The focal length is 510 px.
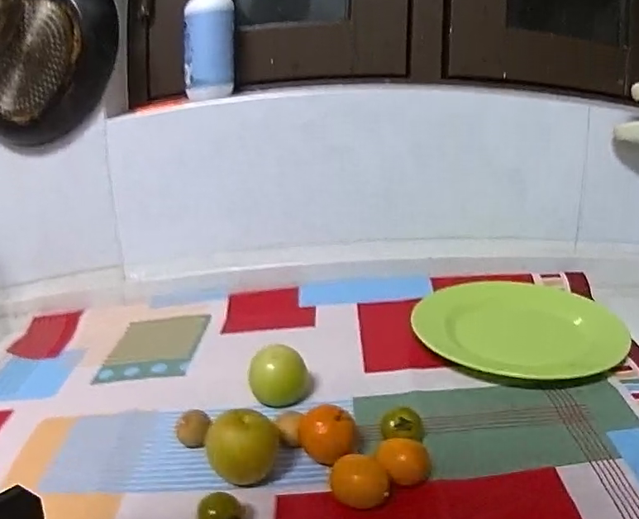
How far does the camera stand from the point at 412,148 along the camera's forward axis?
0.585 metres

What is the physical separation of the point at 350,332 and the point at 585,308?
0.845 feet

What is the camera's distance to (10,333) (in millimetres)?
628

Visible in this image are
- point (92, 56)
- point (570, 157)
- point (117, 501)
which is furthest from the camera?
point (570, 157)

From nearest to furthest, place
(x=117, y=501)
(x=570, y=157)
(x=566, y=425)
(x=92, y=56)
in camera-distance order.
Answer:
(x=117, y=501)
(x=566, y=425)
(x=92, y=56)
(x=570, y=157)

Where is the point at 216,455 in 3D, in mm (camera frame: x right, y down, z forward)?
(-69, 118, 300)

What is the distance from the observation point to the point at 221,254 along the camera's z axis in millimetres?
629

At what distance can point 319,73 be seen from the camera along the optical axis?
2.051ft

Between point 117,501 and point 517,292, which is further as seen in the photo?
point 517,292

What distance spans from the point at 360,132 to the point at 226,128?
0.155 meters

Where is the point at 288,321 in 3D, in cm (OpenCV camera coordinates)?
(-3.4, 6.6, 55.8)

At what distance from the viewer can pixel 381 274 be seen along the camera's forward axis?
612 millimetres

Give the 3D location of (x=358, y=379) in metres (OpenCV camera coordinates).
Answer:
(0.033, 0.103, 0.427)

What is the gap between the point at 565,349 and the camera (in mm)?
437

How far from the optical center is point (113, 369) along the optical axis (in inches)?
19.34

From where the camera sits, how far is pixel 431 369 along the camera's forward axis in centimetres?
43.3

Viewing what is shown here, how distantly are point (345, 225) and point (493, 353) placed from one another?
0.249 metres

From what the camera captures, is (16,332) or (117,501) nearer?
(117,501)

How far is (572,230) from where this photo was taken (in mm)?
607

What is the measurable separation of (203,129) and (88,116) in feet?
0.508

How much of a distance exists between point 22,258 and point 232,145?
335 millimetres

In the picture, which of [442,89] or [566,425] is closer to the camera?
[566,425]

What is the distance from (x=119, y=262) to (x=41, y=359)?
0.159 m
